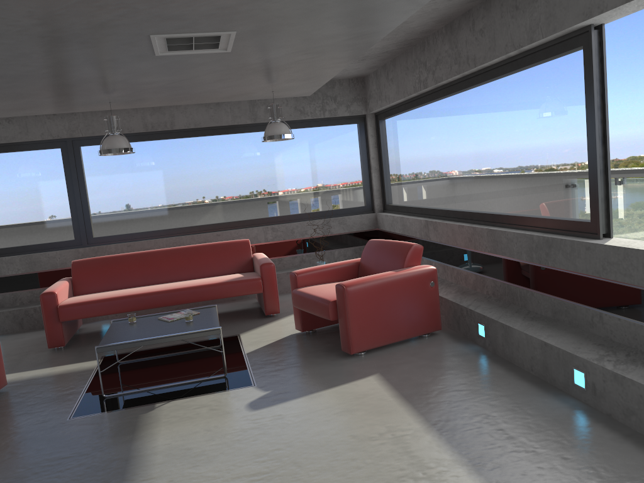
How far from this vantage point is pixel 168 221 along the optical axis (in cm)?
799

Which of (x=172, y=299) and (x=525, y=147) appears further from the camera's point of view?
(x=172, y=299)

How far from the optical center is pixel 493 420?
3487 millimetres

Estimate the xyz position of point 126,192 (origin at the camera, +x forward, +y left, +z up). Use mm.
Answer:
(7834, 2743, 685)

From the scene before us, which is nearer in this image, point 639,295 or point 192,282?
point 639,295

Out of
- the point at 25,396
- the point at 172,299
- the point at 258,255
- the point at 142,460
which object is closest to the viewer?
the point at 142,460

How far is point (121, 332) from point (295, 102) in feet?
14.6

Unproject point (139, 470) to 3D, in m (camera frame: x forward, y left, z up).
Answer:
(3.32, 1.09, -1.36)

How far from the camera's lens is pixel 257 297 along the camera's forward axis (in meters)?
7.36

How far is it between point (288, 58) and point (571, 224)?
2685 mm

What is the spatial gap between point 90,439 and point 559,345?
3.28 m

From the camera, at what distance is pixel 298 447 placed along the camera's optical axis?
134 inches

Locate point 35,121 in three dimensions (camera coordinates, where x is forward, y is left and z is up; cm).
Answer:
(735, 378, 159)

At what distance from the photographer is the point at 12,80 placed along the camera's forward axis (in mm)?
4566

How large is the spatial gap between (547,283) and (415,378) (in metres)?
1.32

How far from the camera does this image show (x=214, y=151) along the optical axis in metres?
8.05

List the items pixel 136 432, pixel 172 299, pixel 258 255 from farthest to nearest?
1. pixel 258 255
2. pixel 172 299
3. pixel 136 432

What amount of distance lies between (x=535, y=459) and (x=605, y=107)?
96.4 inches

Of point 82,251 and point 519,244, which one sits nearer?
point 519,244

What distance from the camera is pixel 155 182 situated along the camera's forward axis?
791 centimetres

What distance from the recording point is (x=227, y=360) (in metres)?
5.23

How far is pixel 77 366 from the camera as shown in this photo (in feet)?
18.0

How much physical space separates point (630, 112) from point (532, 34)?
15.6 metres
